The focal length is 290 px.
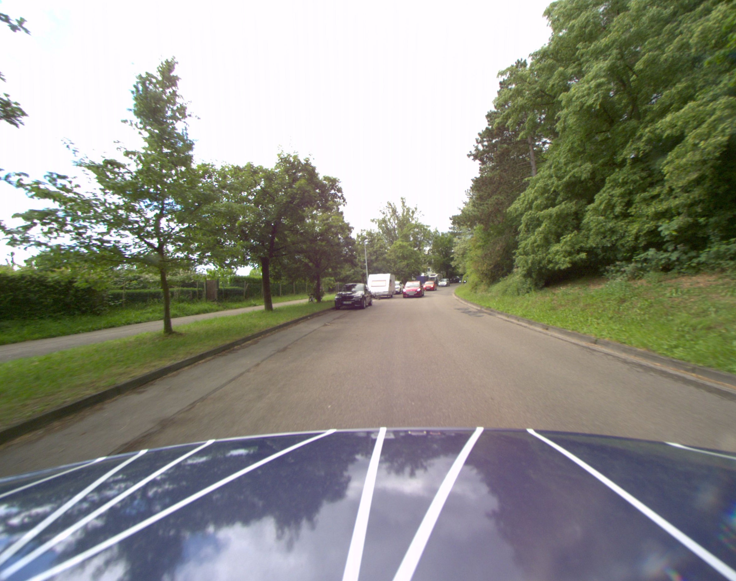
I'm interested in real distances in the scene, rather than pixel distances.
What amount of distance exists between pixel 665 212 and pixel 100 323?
21926 millimetres

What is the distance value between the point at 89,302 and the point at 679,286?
2284 centimetres

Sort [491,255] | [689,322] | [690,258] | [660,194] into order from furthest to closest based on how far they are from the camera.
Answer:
[491,255] > [660,194] > [690,258] > [689,322]

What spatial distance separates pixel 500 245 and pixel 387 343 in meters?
13.1

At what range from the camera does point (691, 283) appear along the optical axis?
7.50 meters

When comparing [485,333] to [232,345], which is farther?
[485,333]

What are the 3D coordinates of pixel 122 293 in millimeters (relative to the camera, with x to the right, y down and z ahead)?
(-13108, 164, 16180)

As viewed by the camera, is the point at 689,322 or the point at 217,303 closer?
the point at 689,322

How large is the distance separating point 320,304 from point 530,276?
13302mm

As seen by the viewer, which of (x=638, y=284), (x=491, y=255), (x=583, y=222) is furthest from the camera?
(x=491, y=255)

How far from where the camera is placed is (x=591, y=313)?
857 centimetres

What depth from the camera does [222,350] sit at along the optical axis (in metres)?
7.43

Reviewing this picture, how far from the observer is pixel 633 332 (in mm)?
6441

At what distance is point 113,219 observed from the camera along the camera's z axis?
7.67 m

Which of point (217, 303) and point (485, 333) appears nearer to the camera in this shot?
point (485, 333)

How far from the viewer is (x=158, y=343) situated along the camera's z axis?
8.27 m

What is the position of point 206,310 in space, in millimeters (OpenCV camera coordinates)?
(-10544, 1329, 19471)

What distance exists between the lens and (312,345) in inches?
327

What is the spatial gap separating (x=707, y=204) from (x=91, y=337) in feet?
69.0

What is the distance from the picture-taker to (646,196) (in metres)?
8.64

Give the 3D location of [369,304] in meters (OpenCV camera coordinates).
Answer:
(0.16, 1.00, 20.67)

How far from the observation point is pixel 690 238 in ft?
24.5

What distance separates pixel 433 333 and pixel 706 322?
22.3ft
